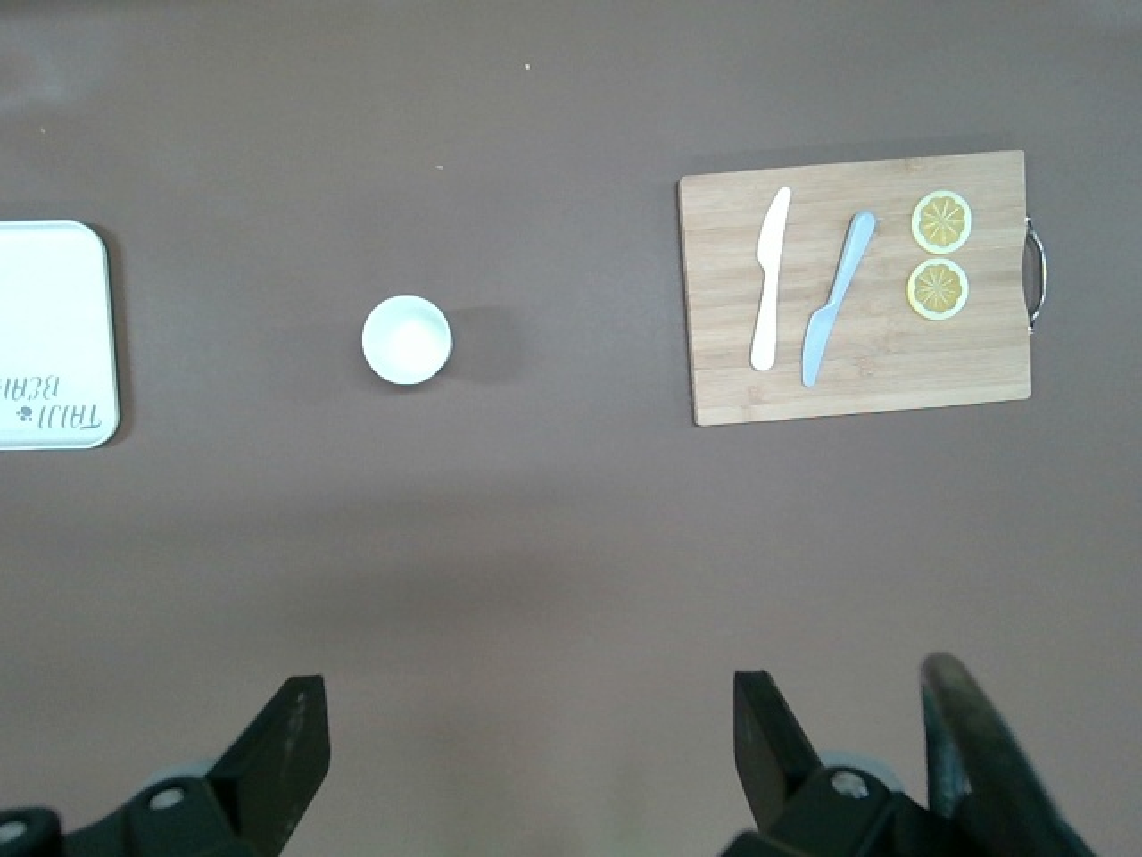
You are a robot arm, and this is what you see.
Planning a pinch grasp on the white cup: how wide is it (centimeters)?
Edge to edge, the white cup spans 7.8cm.
